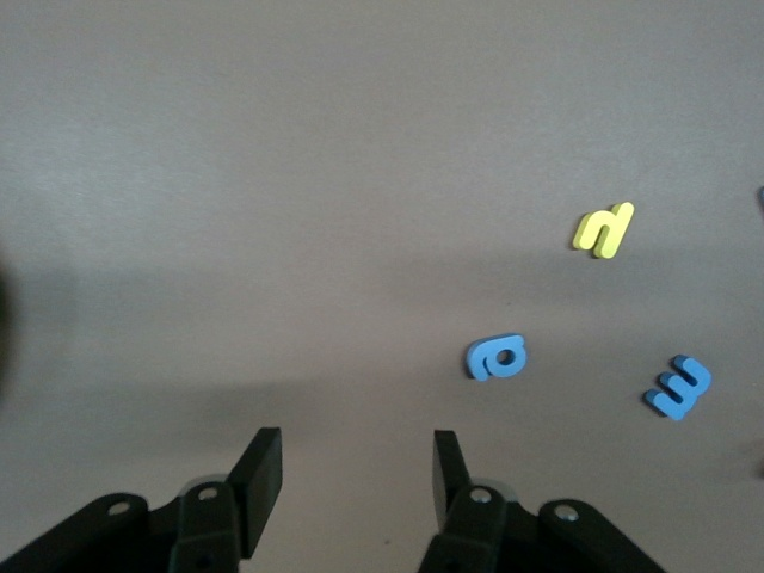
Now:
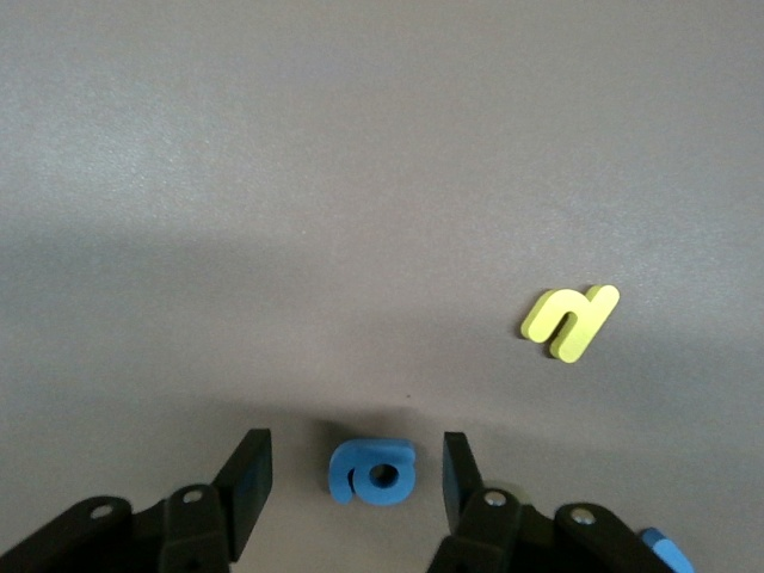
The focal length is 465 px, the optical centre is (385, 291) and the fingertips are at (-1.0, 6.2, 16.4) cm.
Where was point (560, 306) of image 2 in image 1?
[597, 222]
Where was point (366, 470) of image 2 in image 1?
[494, 356]
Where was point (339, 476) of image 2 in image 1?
[477, 364]
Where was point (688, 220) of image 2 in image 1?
[668, 148]
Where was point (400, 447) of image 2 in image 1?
[513, 336]
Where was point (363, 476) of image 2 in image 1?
[493, 360]
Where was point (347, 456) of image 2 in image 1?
[480, 349]
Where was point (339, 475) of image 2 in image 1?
[477, 363]
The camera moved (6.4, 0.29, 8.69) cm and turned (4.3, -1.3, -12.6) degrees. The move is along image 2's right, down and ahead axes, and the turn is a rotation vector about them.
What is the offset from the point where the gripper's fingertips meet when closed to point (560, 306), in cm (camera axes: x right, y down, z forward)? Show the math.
Same point in image 1: (597, 222)
Lens distortion: small
With the camera's turn undone = (597, 222) rotated by (-4.3, 1.3, 12.6) degrees = (615, 306)
Disparity in x = 615 - 560 = 55 px
Pixels from centre = 615 - 385 = 230 px
Depth = (focal length × move right - pixels from centre × move ahead) / disparity = (465 × 6.4 - 230 × 8.69) / 55 = (2976 - 1998.7) / 55 = 977.3 / 55 = 17.8 cm
Right of the camera = (x - centre x) × depth / focal length = (560 - 385) × 17.8 / 465 = 6.7 cm
Down from the camera = (y - centre y) × depth / focal length = (306 - 291) × 17.8 / 465 = 0.6 cm
From the fingertips = (right, down, depth) - fingertips = (6.7, 0.6, 17.8) - (-1.0, 6.2, 16.4) = (7.7, -5.6, 1.4) cm
Between the fingers? no
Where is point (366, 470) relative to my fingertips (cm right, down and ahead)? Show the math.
Same point in image 1: (494, 356)
Lens distortion: small
With the camera's turn undone = (494, 356) rotated by (-4.3, 1.3, 12.6) degrees = (486, 416)
Disparity in x = 486 - 366 = 120 px
Pixels from centre = 486 - 385 = 101 px
Depth = (focal length × move right - pixels from centre × move ahead) / disparity = (465 × 6.4 - 101 × 8.69) / 120 = (2976 - 877.69) / 120 = 2098.31 / 120 = 17.5 cm
Right of the camera = (x - centre x) × depth / focal length = (366 - 385) × 17.5 / 465 = -0.7 cm
Down from the camera = (y - centre y) × depth / focal length = (470 - 291) × 17.5 / 465 = 6.7 cm
From the fingertips = (right, down, depth) - fingertips = (-0.7, 6.7, 17.5) - (-1.0, 6.2, 16.4) = (0.3, 0.5, 1.1) cm
Between the fingers? maybe
